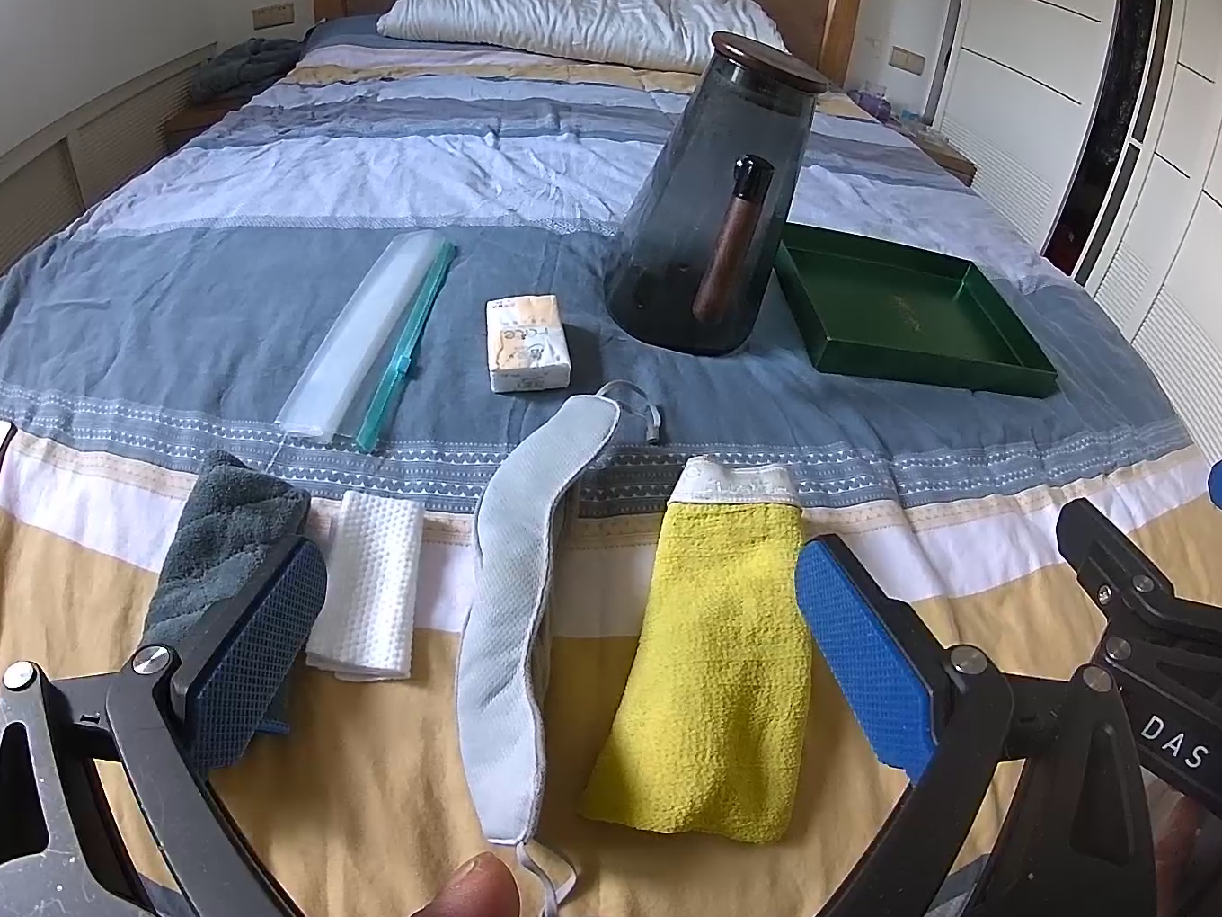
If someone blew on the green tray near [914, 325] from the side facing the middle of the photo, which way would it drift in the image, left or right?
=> right
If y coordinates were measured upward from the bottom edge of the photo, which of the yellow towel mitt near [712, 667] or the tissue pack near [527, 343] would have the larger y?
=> the tissue pack
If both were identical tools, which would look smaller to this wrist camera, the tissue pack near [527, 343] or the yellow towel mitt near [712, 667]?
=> the tissue pack
